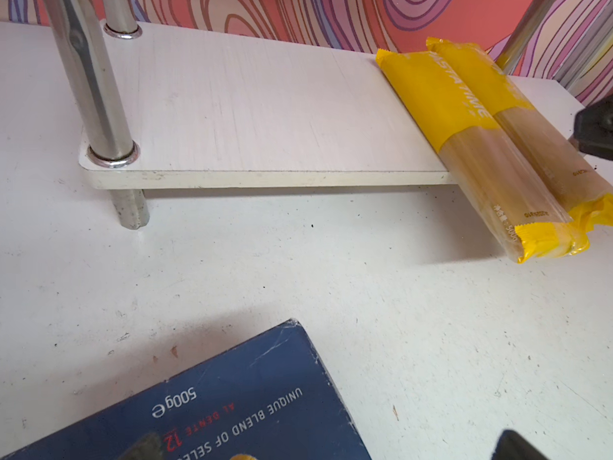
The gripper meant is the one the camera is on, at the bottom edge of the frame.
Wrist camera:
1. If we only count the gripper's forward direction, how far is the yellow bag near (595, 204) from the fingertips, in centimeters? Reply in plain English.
Looking down the gripper's axis, the fingertips are behind the yellow bag near (595, 204) by 21.9 centimeters.
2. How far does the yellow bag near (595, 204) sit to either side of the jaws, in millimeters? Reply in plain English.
The left/right gap between the gripper fingers and the yellow bag near (595, 204) measures 240 millimeters to the right.
